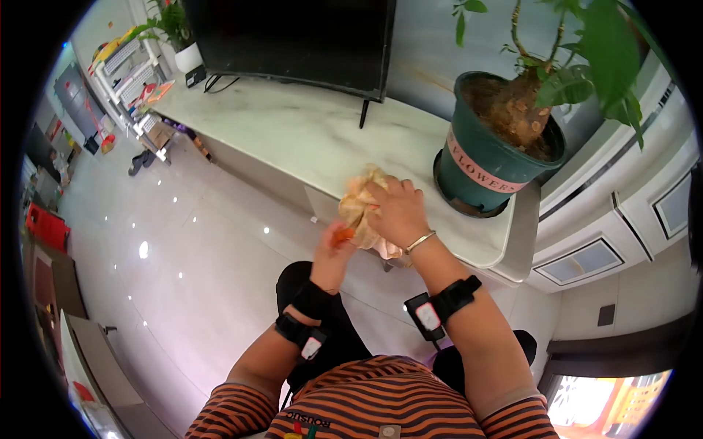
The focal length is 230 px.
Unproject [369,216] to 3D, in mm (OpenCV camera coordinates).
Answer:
(12, -4, 385)

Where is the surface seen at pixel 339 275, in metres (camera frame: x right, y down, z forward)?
(-0.036, 0.090, 0.346)

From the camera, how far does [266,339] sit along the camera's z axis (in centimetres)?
29.2

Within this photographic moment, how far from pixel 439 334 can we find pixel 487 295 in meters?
0.085

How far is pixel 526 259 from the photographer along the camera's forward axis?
0.417m

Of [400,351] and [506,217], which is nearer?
[506,217]

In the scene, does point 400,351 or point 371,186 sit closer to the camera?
point 371,186

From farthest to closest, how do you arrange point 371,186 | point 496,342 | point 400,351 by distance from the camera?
1. point 400,351
2. point 371,186
3. point 496,342

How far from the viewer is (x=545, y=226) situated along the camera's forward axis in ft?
1.598

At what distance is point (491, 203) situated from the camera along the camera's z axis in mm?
370

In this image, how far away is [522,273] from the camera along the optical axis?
417 millimetres

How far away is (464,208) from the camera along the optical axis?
41.3cm

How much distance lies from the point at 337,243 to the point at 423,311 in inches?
8.19

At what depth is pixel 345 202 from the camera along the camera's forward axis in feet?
1.371

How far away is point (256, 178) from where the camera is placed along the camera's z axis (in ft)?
2.362

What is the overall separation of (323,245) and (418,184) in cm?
22.0

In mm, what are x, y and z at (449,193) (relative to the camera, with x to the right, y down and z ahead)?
(171, -48, 418)

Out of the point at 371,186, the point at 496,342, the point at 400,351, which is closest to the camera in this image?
the point at 496,342

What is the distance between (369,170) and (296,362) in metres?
0.359

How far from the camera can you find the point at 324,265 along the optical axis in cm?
34.3

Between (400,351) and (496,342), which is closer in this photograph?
(496,342)

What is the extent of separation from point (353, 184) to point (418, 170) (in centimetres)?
15.3

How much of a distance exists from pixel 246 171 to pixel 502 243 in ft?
2.645
